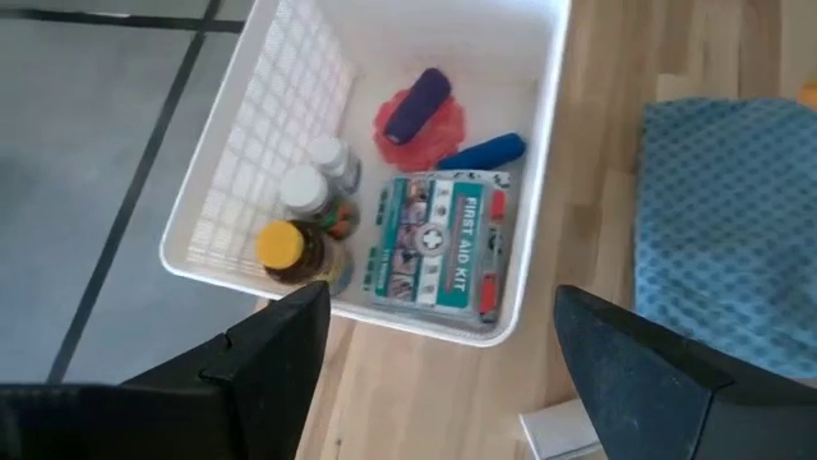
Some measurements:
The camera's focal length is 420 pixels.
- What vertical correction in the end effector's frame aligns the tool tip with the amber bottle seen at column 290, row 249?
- down by 3.9 inches
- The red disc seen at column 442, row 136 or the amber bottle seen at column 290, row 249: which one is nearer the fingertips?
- closer: the amber bottle
